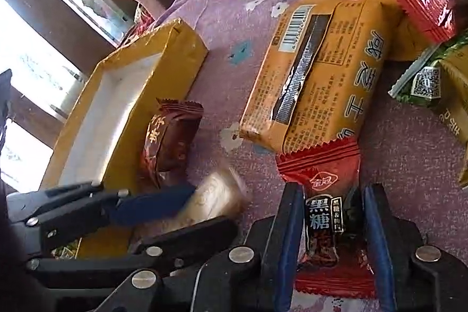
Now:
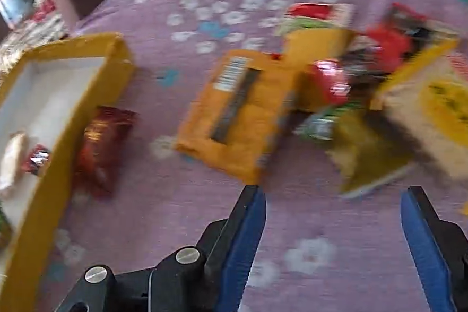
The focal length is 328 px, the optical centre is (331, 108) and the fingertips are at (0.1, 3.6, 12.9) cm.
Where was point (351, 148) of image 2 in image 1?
out of view
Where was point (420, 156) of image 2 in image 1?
out of view
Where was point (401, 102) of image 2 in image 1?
out of view
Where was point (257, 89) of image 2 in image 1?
[327, 40]
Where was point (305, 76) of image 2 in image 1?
[392, 10]
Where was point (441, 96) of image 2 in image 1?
out of view
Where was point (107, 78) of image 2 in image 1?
[166, 68]
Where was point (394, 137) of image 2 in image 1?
out of view
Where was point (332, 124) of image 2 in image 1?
[439, 72]
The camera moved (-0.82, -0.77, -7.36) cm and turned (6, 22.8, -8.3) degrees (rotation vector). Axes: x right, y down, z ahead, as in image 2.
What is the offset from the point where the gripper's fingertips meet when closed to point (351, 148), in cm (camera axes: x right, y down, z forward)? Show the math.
Same point in image 1: out of view, so can't triangulate
Depth: about 19.0 cm
Right of the camera = (x - centre x) * depth / focal length = (351 - 331) * 19.0 / 328 = 1.2 cm
Down from the camera = (y - centre y) * depth / focal length = (148 - 108) * 19.0 / 328 = 2.3 cm
From the fingertips = (right, down, depth) - fingertips = (1.2, 2.3, 19.0) - (0.1, 3.6, 12.9) = (1.1, -1.3, 6.1) cm
Would the fingertips close on that exact spot? no
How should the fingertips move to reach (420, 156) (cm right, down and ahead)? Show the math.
Same point in image 1: out of view, so can't triangulate
Depth: about 19.0 cm
Right of the camera: about 5.4 cm
Down from the camera: about 2.9 cm
From the fingertips = (right, down, depth) - fingertips = (5.4, 2.9, 19.0) - (0.1, 3.6, 12.9) = (5.3, -0.7, 6.1) cm
Would the fingertips close on that exact spot? no
